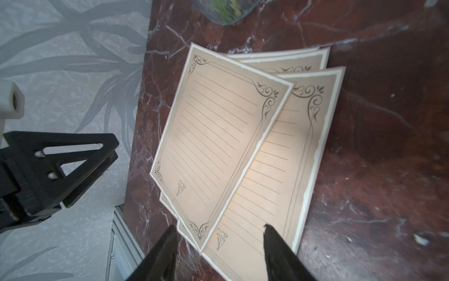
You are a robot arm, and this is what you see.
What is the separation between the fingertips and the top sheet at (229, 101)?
About 0.161 m.

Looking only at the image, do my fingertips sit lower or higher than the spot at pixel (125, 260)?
Higher.

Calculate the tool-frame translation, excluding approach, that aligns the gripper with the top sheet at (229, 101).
Right: 0.013 m / up: 0.037 m.

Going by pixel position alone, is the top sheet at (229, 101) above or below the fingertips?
Above.

